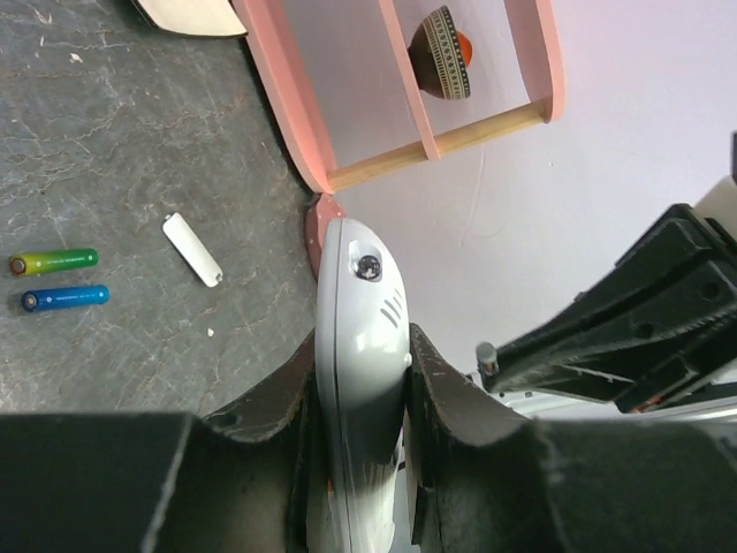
Which one is closer up, the point at <285, 387> or the point at <7, 216>? Reply in plain English.
=> The closer one is the point at <285, 387>.
Of the two, the point at <341, 317> and the point at <113, 219>, which is closest to the camera? Reply in plain English.
=> That would be the point at <341, 317>.
The point at <78, 128> vs the point at <281, 424>: is the first one farther from the camera? Yes or no?
=> yes
need distance the point at <7, 216> to the point at <285, 387>
Reply in plain English.
=> Straight line: 20.8cm.
